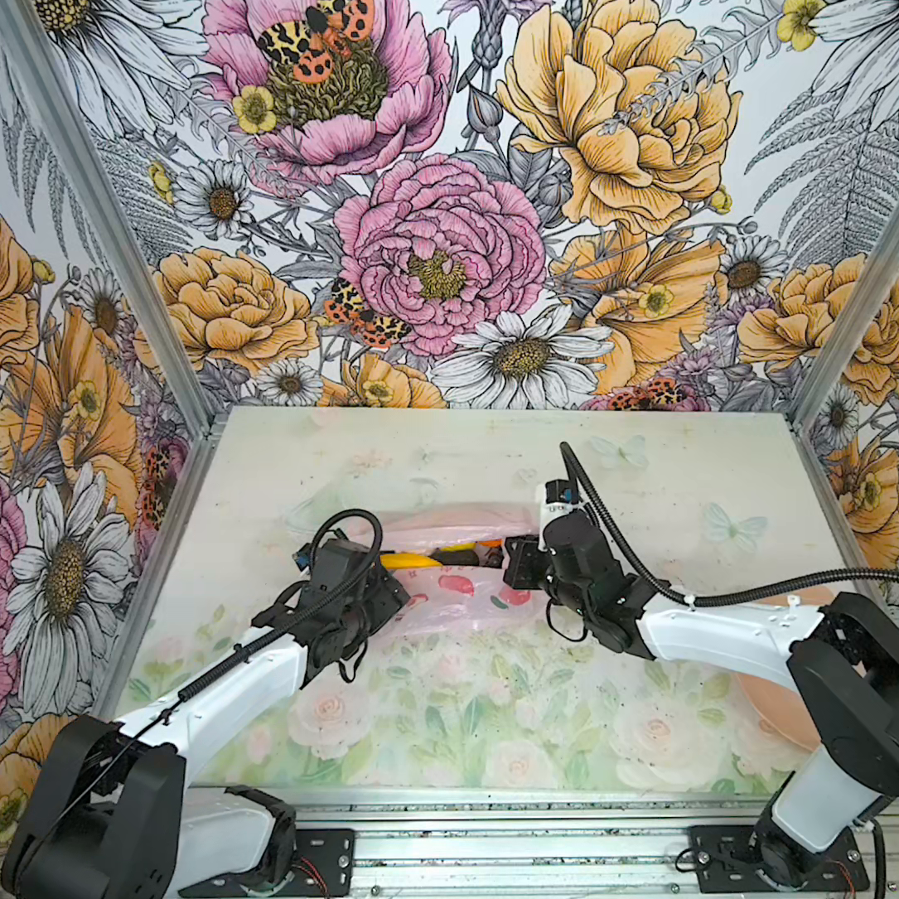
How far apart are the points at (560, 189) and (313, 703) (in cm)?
82.9
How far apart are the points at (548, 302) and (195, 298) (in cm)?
60.3
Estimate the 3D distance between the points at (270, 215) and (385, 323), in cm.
25.1
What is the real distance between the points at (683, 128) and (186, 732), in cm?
92.9
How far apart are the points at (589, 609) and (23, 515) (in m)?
0.704
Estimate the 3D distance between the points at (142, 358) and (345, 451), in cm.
37.3
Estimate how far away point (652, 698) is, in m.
0.887
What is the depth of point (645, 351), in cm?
116.9
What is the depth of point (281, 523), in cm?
107.6
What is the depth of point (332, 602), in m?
0.687
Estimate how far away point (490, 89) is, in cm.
83.8
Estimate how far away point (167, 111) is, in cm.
85.0
